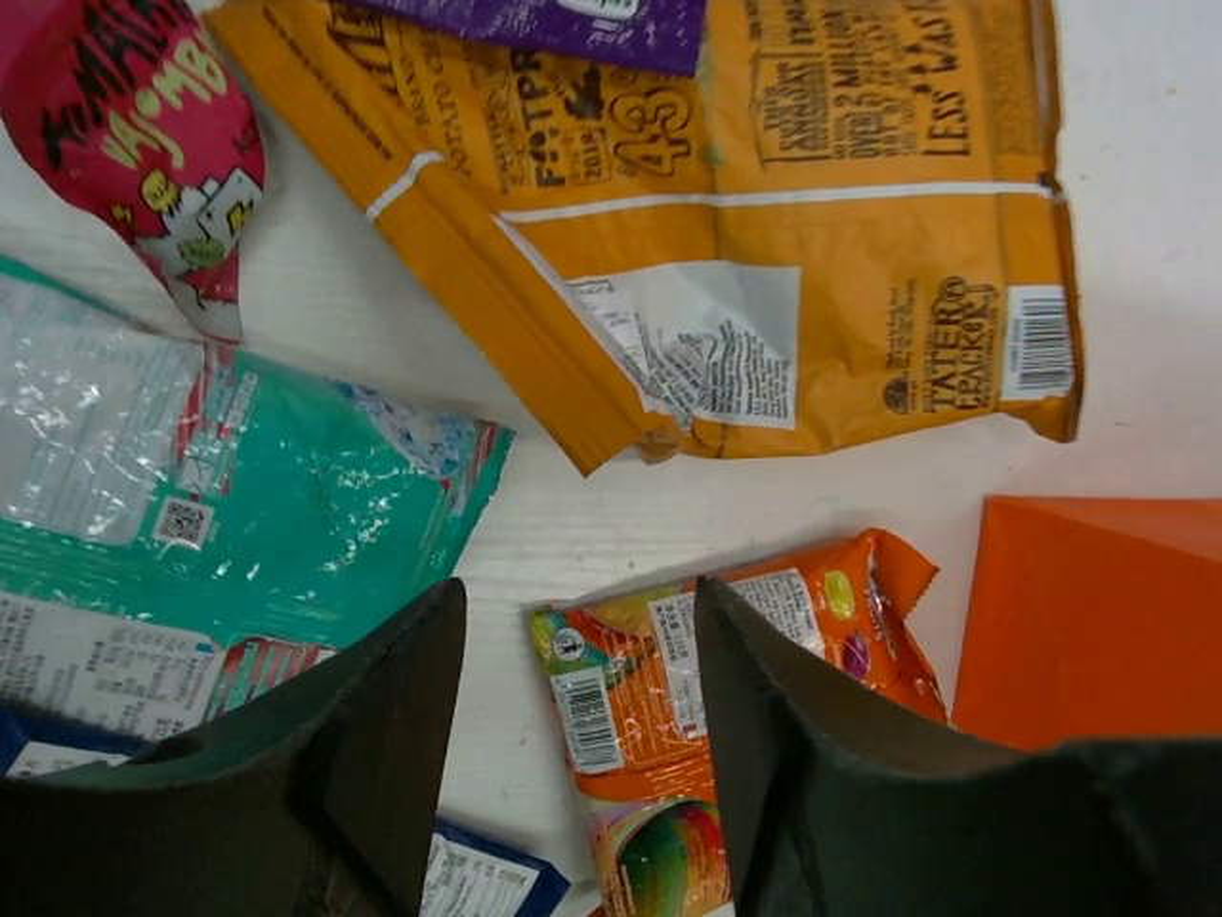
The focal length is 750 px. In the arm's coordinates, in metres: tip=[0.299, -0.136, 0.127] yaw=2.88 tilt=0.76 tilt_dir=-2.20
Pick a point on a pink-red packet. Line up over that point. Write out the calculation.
Pink-red packet: pixel (125, 109)
Where the gripper would land: (497, 501)
Offset right in the picture ≈ -0.091 m
Offset up in the picture ≈ 0.104 m
Picture right, in the arm's axes = (cos(yaw), sin(yaw)) = (cos(2.88), sin(2.88)) = (-0.966, 0.259)
Picture up, in the arm's axes = (-sin(yaw), cos(yaw)) = (-0.259, -0.966)
Move = offset right × picture right + offset up × picture up = -0.091 × (-0.966, 0.259) + 0.104 × (-0.259, -0.966) = (0.061, -0.124) m
Goal = tip + move = (0.299, -0.136) + (0.061, -0.124) = (0.360, -0.260) m
Length of the move = √(0.061² + (-0.124)²) = 0.138 m
Lined up to begin with (within 0.02 m)? 0.138 ≥ 0.02, so no
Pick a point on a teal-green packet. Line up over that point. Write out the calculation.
Teal-green packet: pixel (218, 511)
Where the gripper would land: (497, 501)
Offset right in the picture ≈ -0.078 m
Offset up in the picture ≈ 0.005 m
Picture right, in the arm's axes = (cos(yaw), sin(yaw)) = (cos(2.88), sin(2.88)) = (-0.966, 0.259)
Picture up, in the arm's axes = (-sin(yaw), cos(yaw)) = (-0.259, -0.966)
Move = offset right × picture right + offset up × picture up = -0.078 × (-0.966, 0.259) + 0.005 × (-0.259, -0.966) = (0.074, -0.025) m
Goal = tip + move = (0.299, -0.136) + (0.074, -0.025) = (0.373, -0.161) m
Length of the move = √(0.074² + (-0.025)²) = 0.078 m
Lined up to begin with (within 0.02 m)? 0.078 ≥ 0.02, so no
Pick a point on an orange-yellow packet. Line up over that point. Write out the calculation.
Orange-yellow packet: pixel (791, 249)
Where the gripper would land: (497, 501)
Offset right in the picture ≈ 0.098 m
Offset up in the picture ≈ 0.082 m
Picture right, in the arm's axes = (cos(yaw), sin(yaw)) = (cos(2.88), sin(2.88)) = (-0.966, 0.259)
Picture up, in the arm's axes = (-sin(yaw), cos(yaw)) = (-0.259, -0.966)
Move = offset right × picture right + offset up × picture up = 0.098 × (-0.966, 0.259) + 0.082 × (-0.259, -0.966) = (-0.116, -0.054) m
Goal = tip + move = (0.299, -0.136) + (-0.116, -0.054) = (0.183, -0.190) m
Length of the move = √((-0.116)² + (-0.054)²) = 0.128 m
Lined up to begin with (within 0.02 m)? 0.128 ≥ 0.02, so no
